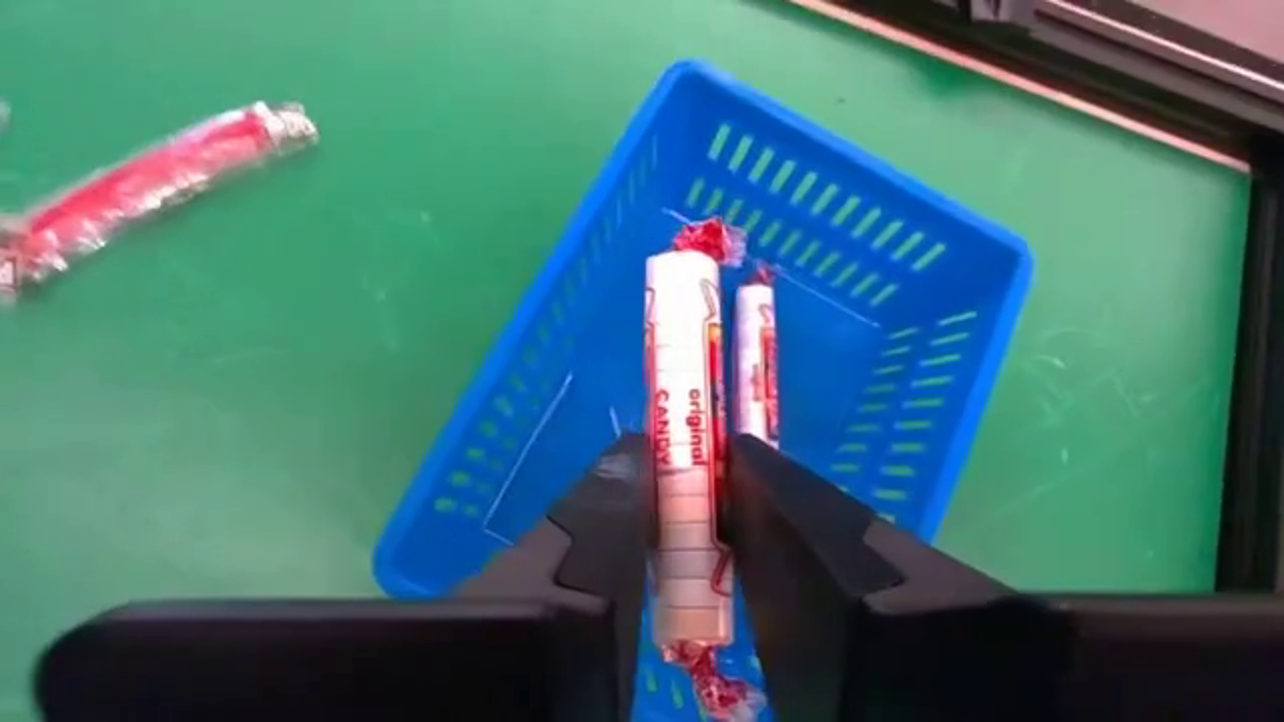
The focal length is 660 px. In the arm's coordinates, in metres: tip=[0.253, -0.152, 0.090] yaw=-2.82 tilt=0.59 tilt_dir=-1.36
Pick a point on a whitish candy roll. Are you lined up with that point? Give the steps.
Whitish candy roll: at (679, 434)
Where the gripper would land: (703, 472)
Gap right in the picture ≈ -0.005 m
Gap up in the picture ≈ 0.005 m
Picture right, in the arm's axes = (cos(yaw), sin(yaw)) = (cos(-2.82), sin(-2.82)) = (-0.949, -0.316)
Picture up, in the arm's axes = (-sin(yaw), cos(yaw)) = (0.316, -0.949)
Move = gap right × picture right + gap up × picture up = -0.005 × (-0.949, -0.316) + 0.005 × (0.316, -0.949) = (0.006, -0.003) m
New position = tip + move = (0.253, -0.152) + (0.006, -0.003) = (0.259, -0.155) m
Length of the move = √(0.006² + (-0.003)²) = 0.007 m
Lined up (within 0.02 m)? 0.007 < 0.02, so yes
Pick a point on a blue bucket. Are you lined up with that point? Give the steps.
Blue bucket: at (562, 402)
Where the gripper would land: (703, 472)
Gap right in the picture ≈ -0.028 m
Gap up in the picture ≈ 0.028 m
Picture right, in the arm's axes = (cos(yaw), sin(yaw)) = (cos(-2.82), sin(-2.82)) = (-0.949, -0.316)
Picture up, in the arm's axes = (-sin(yaw), cos(yaw)) = (0.316, -0.949)
Move = gap right × picture right + gap up × picture up = -0.028 × (-0.949, -0.316) + 0.028 × (0.316, -0.949) = (0.035, -0.018) m
New position = tip + move = (0.253, -0.152) + (0.035, -0.018) = (0.288, -0.170) m
Length of the move = √(0.035² + (-0.018)²) = 0.039 m
Lined up (within 0.02 m)? 0.039 ≥ 0.02, so no
